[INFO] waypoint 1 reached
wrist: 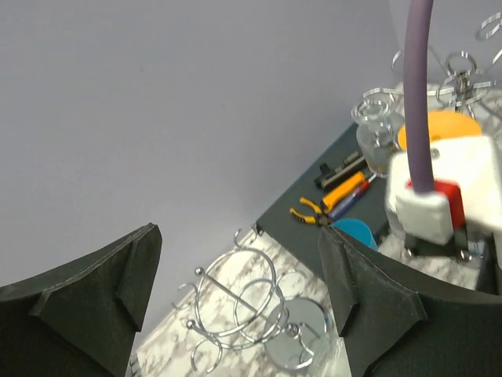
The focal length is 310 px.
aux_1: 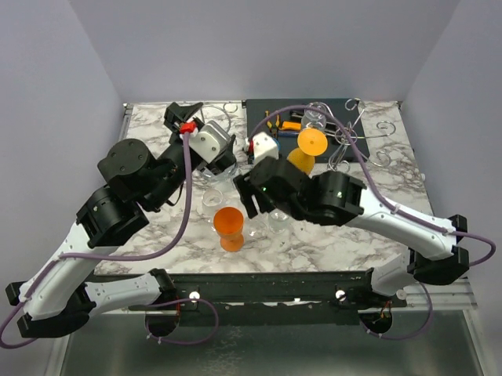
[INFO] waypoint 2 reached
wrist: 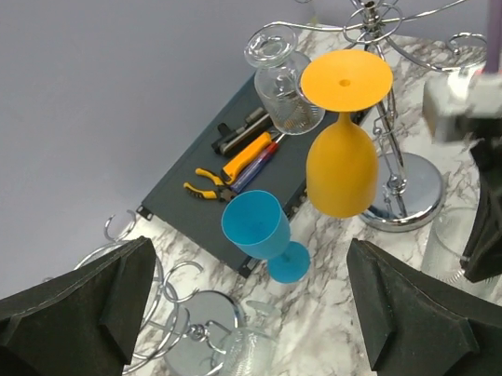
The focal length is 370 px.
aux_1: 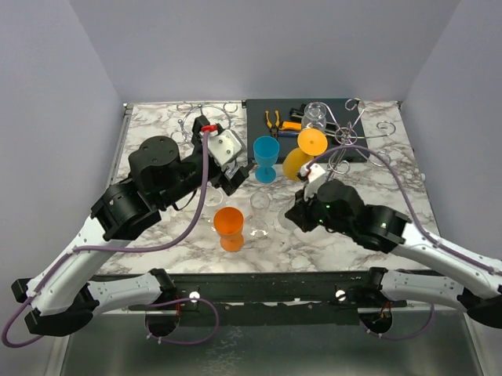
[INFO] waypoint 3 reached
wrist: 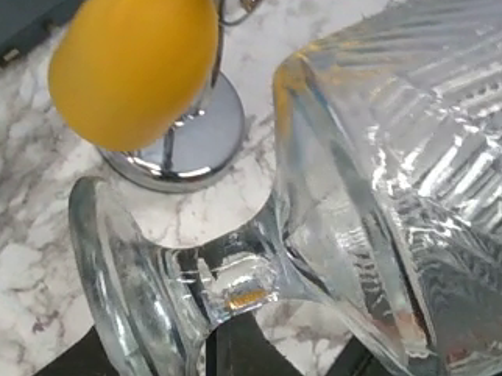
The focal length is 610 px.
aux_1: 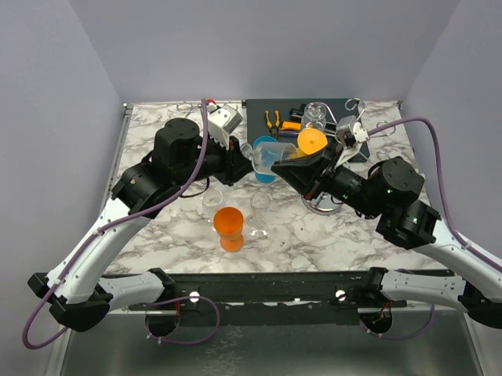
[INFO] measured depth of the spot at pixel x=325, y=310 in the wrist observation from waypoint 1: 24.4 in
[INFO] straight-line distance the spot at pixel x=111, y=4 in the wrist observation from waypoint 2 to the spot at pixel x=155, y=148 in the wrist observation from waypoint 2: 10.8 in
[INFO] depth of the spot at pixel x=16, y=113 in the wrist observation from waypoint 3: 21.1 in
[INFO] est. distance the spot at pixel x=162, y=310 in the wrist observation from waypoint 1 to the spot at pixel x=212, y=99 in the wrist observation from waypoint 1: 22.7 in
